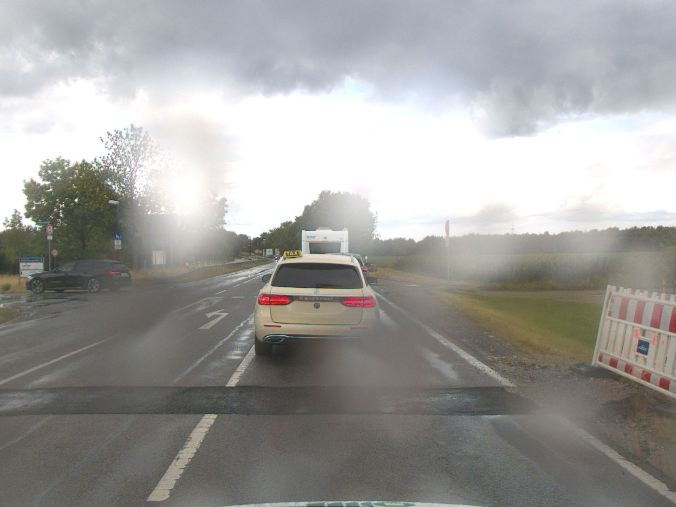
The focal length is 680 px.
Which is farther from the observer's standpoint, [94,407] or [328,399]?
[328,399]

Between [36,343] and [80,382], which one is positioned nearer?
[80,382]

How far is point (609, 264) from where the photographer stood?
4002 centimetres

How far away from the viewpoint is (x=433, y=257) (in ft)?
229

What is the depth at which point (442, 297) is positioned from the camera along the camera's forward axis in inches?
981

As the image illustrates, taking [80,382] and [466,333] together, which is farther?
[466,333]

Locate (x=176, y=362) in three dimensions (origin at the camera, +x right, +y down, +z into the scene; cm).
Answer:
(-224, 145, 947)

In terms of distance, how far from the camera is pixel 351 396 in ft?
29.4

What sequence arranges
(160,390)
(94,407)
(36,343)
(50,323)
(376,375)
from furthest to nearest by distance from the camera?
(50,323), (36,343), (376,375), (160,390), (94,407)

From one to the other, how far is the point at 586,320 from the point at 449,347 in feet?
35.1

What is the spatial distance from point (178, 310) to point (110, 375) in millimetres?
10184

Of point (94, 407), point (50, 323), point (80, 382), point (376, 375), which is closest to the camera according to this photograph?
point (94, 407)

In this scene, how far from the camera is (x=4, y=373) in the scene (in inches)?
352

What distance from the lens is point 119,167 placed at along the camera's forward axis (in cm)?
5444

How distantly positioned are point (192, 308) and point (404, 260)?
196 feet

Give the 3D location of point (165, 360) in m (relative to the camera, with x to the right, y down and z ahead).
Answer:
(-2.48, 1.46, 9.74)

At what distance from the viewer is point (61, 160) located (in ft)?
254

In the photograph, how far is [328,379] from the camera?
892 centimetres

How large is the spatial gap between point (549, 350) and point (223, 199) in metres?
64.7

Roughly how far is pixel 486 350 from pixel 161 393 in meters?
6.07

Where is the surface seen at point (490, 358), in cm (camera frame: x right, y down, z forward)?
(234, 154, 1054)

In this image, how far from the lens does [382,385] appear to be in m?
8.48

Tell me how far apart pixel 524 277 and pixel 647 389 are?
105ft
